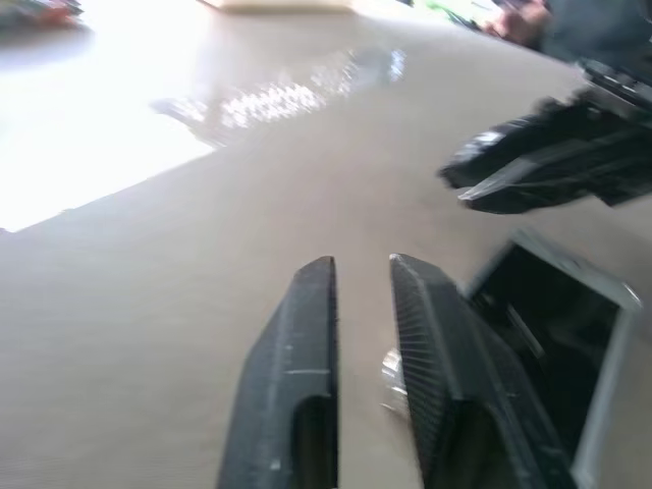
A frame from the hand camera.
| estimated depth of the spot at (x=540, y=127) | 185 mm |
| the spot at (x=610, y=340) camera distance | 165 mm |
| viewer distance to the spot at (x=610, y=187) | 178 mm |
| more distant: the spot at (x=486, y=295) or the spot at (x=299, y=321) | the spot at (x=486, y=295) |
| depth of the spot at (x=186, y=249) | 163 mm |
